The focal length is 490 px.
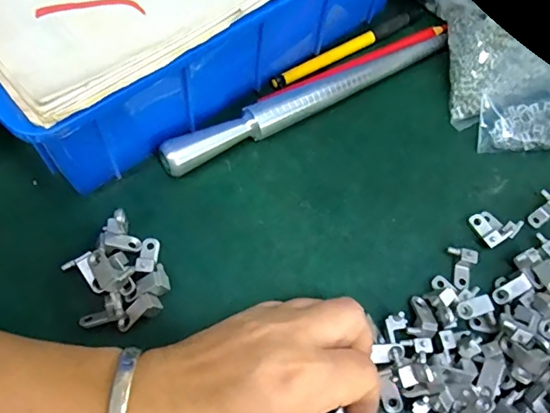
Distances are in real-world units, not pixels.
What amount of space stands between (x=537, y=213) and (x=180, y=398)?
0.253 m

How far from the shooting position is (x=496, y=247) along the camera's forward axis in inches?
12.03

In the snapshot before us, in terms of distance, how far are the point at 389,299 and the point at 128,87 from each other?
18.3 cm

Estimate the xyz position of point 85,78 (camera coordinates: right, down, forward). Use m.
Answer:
(-0.086, -0.058, 0.225)

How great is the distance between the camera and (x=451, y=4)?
36.3 centimetres

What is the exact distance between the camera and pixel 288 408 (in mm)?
196

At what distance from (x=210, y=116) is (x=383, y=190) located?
0.123m

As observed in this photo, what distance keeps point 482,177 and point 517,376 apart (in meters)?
0.131

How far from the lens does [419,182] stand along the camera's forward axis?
1.069 ft

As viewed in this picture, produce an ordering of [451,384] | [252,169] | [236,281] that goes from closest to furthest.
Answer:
[451,384], [236,281], [252,169]

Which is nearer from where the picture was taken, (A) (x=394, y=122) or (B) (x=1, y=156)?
(B) (x=1, y=156)

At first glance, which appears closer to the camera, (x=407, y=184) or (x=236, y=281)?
(x=236, y=281)

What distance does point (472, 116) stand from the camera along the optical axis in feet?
1.130

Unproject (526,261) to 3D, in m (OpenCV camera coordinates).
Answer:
(0.149, 0.033, 0.293)

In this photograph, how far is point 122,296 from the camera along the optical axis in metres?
0.269

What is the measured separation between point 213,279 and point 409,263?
11.7 centimetres

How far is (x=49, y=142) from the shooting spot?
0.747 ft

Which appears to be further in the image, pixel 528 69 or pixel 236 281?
pixel 528 69

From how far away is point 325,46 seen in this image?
13.95 inches

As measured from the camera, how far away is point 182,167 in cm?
30.0

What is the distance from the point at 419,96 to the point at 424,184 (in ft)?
0.246

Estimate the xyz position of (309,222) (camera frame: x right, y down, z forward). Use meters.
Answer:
(0.021, 0.010, 0.306)

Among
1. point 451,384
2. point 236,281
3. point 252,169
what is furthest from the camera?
point 252,169
